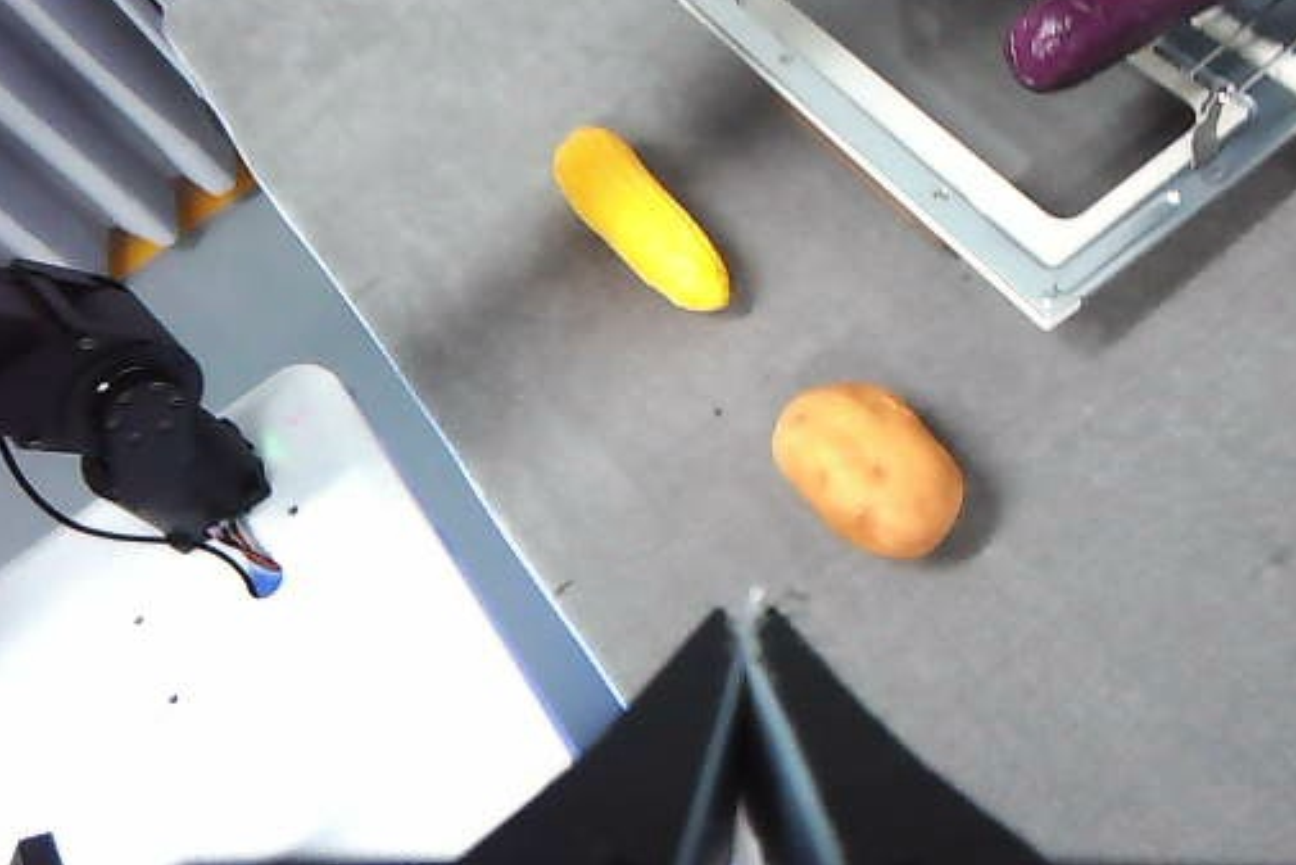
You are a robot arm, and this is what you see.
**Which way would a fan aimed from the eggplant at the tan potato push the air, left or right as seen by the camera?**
left

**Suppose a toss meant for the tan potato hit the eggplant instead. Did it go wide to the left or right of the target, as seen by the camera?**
right

